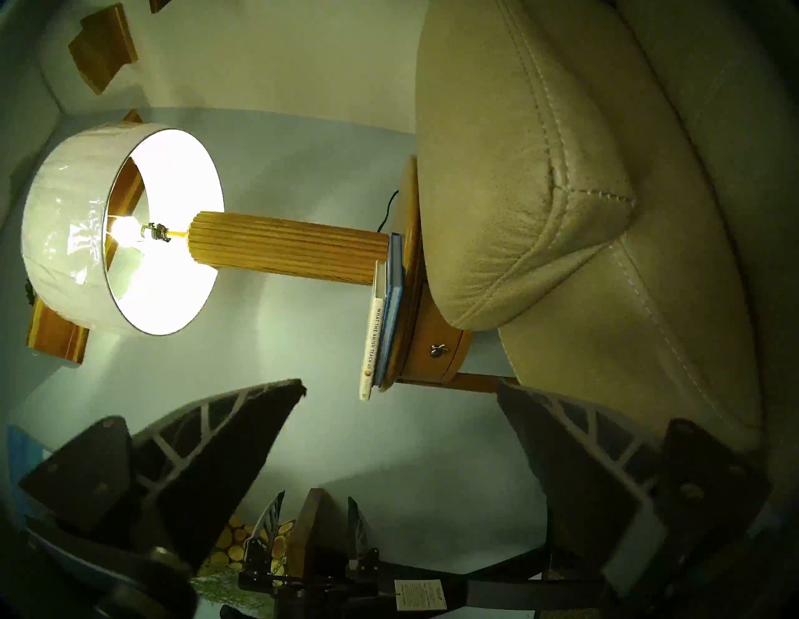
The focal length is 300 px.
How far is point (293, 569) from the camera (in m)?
0.45
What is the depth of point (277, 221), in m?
0.62
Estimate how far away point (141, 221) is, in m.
0.99
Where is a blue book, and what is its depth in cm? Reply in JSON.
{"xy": [395, 241], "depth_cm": 49.0}
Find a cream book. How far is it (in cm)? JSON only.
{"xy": [375, 334], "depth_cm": 41.4}
